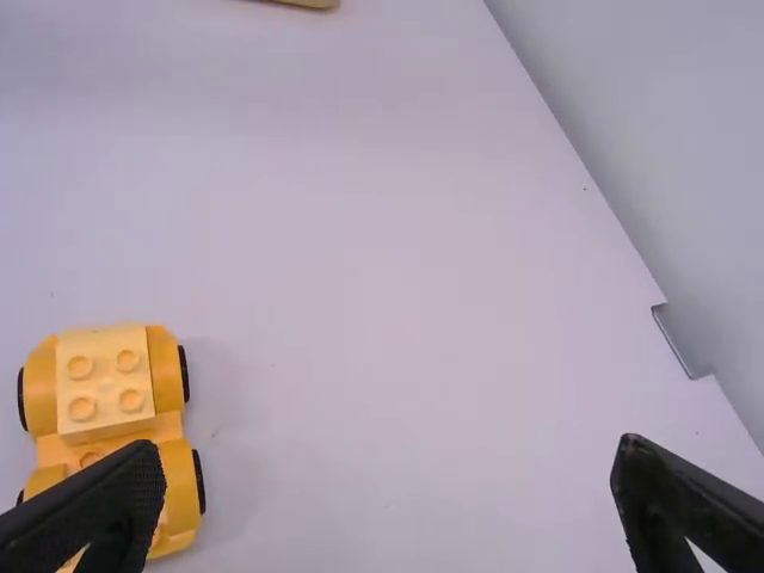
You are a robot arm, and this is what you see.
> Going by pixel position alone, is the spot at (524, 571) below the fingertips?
yes
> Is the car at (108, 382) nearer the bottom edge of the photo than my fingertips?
no
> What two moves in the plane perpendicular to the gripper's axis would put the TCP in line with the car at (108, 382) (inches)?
left: 4.2, down: 1.4
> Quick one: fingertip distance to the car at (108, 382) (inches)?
5.3
